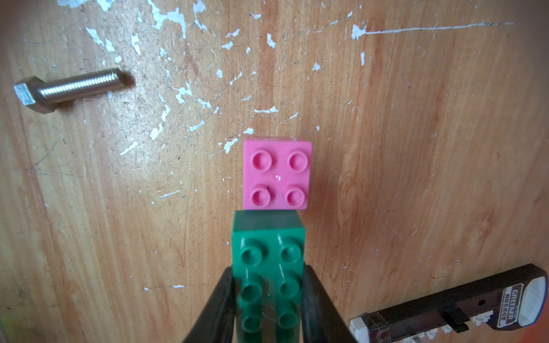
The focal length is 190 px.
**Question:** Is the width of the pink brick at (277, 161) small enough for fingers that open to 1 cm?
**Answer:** No.

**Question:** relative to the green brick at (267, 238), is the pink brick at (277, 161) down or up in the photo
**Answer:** Up.

